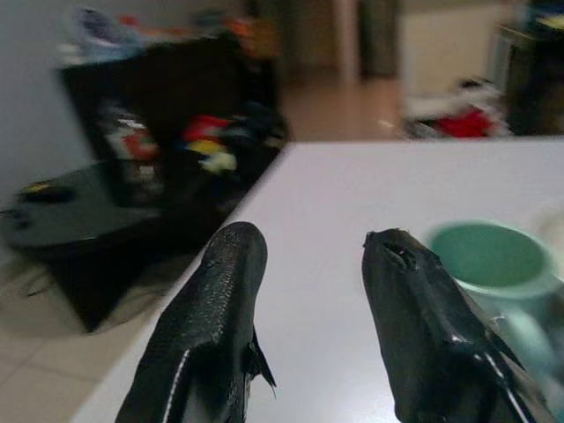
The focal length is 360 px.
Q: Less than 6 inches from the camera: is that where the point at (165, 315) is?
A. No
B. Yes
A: B. Yes
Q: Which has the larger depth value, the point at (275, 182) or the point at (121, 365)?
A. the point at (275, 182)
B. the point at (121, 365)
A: A. the point at (275, 182)
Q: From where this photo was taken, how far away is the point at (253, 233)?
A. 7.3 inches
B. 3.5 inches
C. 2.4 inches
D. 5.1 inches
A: B. 3.5 inches
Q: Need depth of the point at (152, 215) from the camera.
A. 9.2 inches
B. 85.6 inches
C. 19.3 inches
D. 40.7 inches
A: D. 40.7 inches
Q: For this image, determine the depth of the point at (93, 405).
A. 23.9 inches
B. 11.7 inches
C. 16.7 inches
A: B. 11.7 inches
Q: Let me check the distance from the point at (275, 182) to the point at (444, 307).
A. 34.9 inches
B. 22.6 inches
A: B. 22.6 inches
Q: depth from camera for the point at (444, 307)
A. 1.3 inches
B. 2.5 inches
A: B. 2.5 inches
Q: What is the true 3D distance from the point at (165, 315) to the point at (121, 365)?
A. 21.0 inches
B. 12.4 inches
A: B. 12.4 inches
